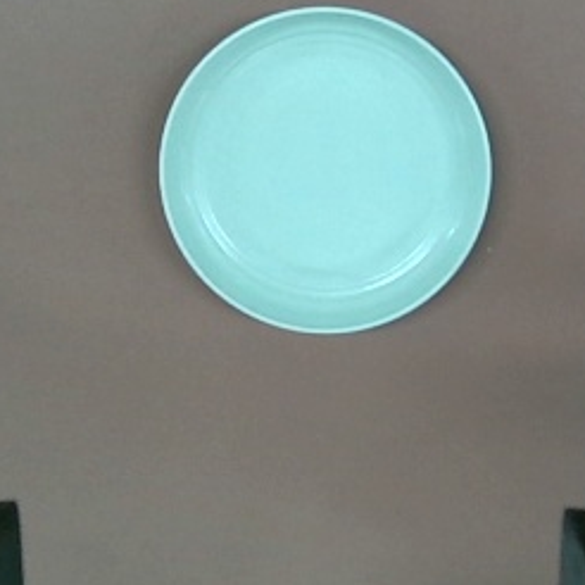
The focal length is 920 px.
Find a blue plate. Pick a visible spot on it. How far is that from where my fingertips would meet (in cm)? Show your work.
Where the fingertips would meet: at (299, 529), depth ~ 16.4 cm
Blue plate: at (324, 155), depth ~ 57.2 cm
Forward = object depth - fingertip depth = 57.2 - 16.4 = 40.8 cm
Right of the fingertips ~ -1.1 cm
Down from the fingertips ~ -8.3 cm
Straight-line distance = sqrt(forward**2 + right**2 + down**2) = sqrt(40.8**2 + (-1.1)**2 + (-8.3)**2) = 41.7 cm
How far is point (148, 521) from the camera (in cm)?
63.0
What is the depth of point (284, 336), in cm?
60.1
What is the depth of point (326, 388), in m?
0.61
